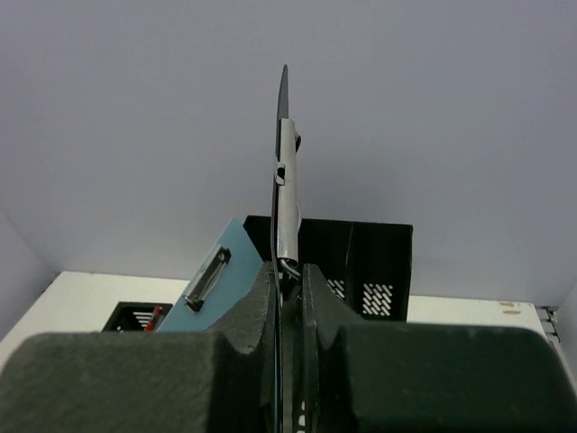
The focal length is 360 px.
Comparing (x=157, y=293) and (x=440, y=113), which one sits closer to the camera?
(x=440, y=113)

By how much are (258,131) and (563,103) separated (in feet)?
1.38

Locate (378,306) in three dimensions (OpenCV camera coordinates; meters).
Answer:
(0.152, 0.156, 0.631)

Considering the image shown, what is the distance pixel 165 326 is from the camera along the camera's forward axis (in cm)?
38.9

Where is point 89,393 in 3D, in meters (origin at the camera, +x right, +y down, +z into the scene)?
(-0.018, 0.015, 0.031)

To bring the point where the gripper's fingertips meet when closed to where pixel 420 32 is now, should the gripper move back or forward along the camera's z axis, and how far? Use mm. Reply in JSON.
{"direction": "forward", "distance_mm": 283}

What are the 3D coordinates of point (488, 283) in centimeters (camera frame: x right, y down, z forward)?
(37.8, 12.6, 68.2)

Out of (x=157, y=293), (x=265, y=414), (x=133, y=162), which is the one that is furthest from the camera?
(x=157, y=293)

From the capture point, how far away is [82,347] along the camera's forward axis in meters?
0.03

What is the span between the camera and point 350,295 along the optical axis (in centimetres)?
61.8

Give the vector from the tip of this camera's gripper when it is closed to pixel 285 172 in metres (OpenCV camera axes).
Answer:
(-0.001, -0.043, 0.000)

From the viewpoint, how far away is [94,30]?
0.50 m

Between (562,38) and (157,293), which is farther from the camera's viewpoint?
(157,293)

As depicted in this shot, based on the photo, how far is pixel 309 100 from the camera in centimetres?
51.2

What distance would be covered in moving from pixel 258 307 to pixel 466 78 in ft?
1.57

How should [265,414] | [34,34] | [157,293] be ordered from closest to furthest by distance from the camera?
1. [265,414]
2. [34,34]
3. [157,293]

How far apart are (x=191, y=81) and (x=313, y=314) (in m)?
0.51

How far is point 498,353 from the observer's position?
0.03 meters

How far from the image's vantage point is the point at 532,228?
0.59 m

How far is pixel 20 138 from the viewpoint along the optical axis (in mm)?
653

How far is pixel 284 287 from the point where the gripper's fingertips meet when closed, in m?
0.02

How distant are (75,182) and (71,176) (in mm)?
15

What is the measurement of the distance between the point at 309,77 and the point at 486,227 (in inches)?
15.33

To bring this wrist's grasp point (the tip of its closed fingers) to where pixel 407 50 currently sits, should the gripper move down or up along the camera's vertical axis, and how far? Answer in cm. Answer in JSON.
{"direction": "up", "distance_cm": 23.8}

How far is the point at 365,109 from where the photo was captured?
507 mm

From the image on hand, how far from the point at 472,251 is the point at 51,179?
826 millimetres

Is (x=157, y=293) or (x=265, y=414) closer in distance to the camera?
(x=265, y=414)
